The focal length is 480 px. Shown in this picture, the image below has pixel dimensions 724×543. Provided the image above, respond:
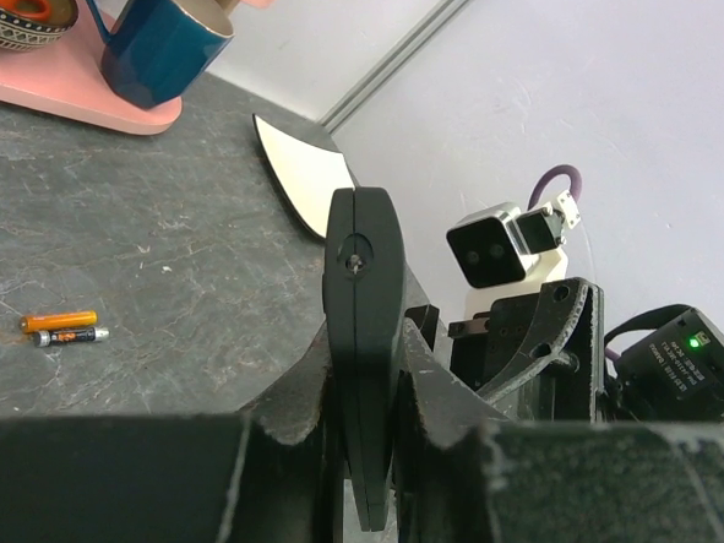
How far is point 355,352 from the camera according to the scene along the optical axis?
7.9 cm

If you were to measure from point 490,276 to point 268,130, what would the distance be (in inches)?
19.89

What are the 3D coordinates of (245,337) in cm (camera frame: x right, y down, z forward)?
(-10.5, 6.0, 44.1)

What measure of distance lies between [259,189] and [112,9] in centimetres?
26.4

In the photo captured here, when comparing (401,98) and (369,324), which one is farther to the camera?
(401,98)

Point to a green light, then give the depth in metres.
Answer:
(692, 341), 0.236 metres

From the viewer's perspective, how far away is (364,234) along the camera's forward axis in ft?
0.277

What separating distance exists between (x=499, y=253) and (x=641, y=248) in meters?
0.550

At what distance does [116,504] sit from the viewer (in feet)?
0.102

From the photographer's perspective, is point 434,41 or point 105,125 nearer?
point 105,125

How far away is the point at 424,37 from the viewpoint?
0.877 m

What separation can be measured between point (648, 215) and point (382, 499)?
73.5cm

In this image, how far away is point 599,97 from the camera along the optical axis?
734 mm

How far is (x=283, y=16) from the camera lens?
72.2 cm

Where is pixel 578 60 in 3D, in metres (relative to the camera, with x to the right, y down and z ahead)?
(0.348, -0.338, 0.750)

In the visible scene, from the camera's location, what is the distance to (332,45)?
82.1cm

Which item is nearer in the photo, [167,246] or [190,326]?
[190,326]

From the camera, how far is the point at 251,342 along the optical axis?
44.3 centimetres
